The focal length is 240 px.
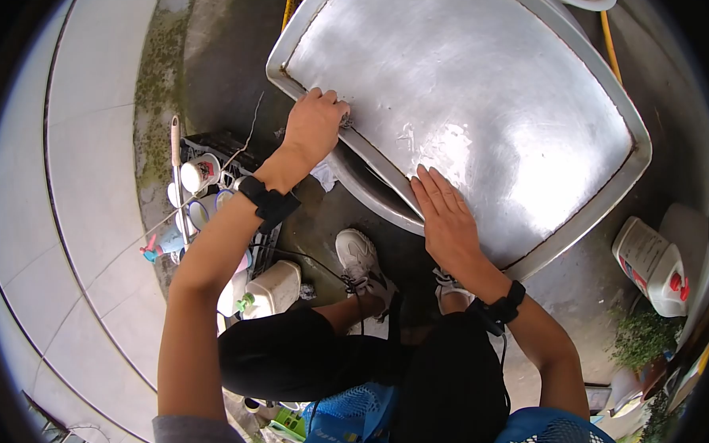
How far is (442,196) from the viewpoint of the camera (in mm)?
346

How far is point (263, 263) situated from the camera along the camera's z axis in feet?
2.299

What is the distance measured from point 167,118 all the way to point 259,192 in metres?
0.612

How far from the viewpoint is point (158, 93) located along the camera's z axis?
45.8 cm

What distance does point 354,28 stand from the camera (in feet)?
1.077

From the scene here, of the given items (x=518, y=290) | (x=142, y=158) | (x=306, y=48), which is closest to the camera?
(x=518, y=290)

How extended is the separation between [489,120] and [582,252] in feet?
1.417

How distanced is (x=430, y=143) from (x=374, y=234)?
1.014 feet

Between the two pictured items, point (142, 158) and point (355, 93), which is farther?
point (142, 158)

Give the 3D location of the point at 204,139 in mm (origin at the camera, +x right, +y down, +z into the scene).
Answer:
(-413, -233, 554)

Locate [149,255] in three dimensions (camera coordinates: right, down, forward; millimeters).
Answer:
(-574, 85, 496)

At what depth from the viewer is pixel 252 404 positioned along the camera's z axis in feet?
3.953

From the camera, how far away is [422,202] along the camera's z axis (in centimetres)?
35.7

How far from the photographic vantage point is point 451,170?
0.357 m

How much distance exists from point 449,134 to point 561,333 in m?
0.333

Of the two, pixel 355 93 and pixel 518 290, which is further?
pixel 355 93

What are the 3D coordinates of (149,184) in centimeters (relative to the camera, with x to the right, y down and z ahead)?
(-62.6, -12.3, 54.3)

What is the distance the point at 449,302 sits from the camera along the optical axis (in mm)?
417

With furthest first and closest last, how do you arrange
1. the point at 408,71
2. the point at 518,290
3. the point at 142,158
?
1. the point at 142,158
2. the point at 408,71
3. the point at 518,290

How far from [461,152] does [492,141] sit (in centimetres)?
5.3

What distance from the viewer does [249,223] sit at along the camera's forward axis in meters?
0.257

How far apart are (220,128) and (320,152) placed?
1.853ft
